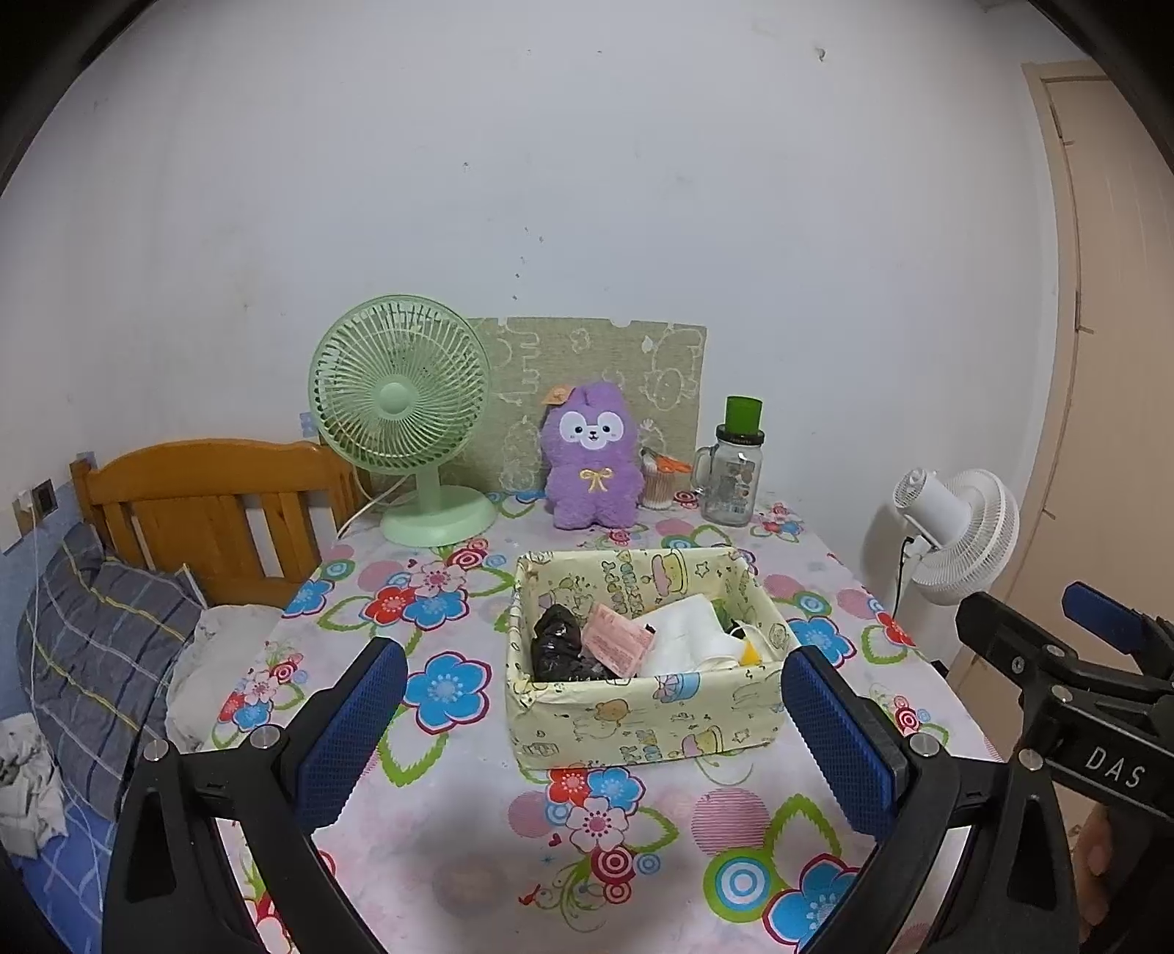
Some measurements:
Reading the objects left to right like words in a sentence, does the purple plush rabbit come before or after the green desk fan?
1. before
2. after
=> 2
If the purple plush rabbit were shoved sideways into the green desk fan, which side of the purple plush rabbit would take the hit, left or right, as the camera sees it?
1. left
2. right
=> 1
